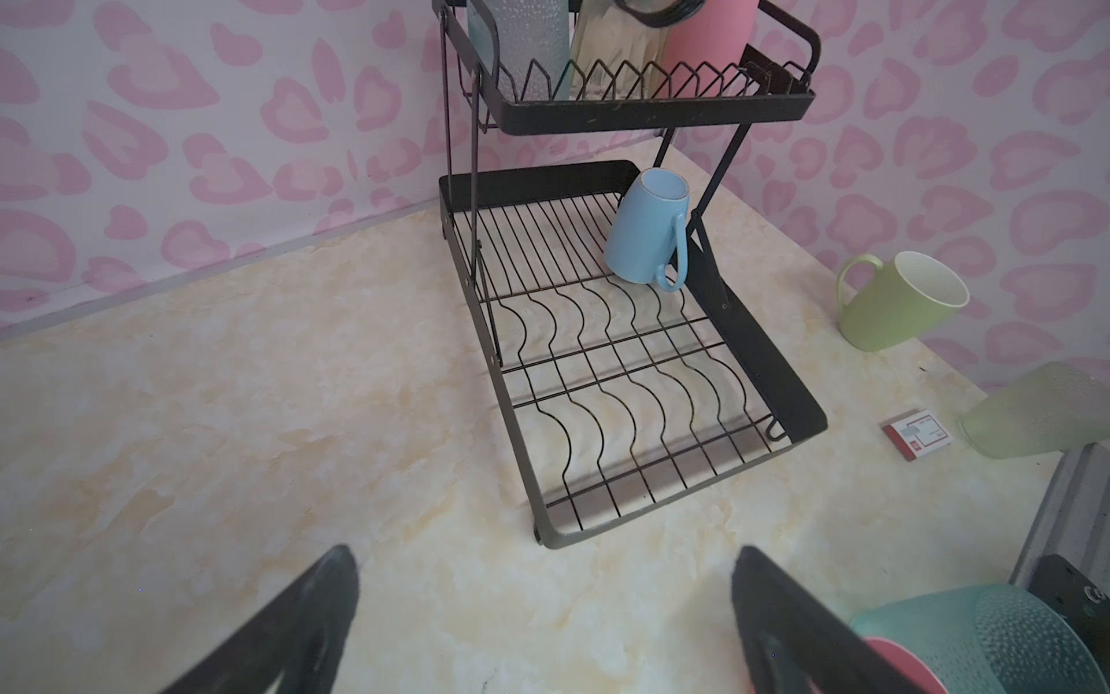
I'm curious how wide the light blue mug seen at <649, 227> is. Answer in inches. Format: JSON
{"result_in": 3.2}
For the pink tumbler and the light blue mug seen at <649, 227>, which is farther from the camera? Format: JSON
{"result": "light blue mug"}
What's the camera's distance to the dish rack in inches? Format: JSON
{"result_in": 16.1}
